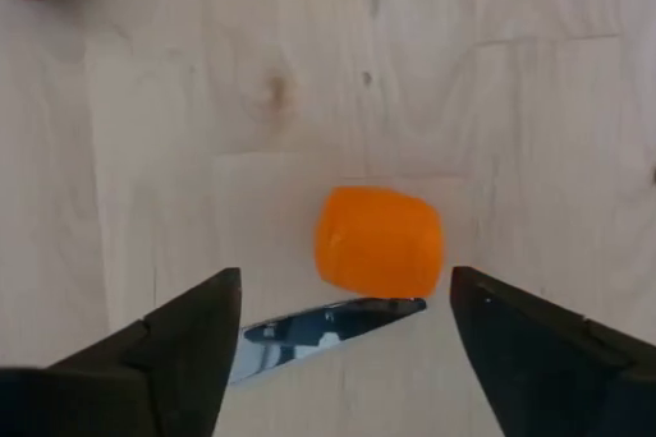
You point straight at the slim utensil near (329, 326) after moving 0.1 cm left and 3.9 cm down.
The slim utensil near (329, 326) appears at a camera distance of 15.5 cm.
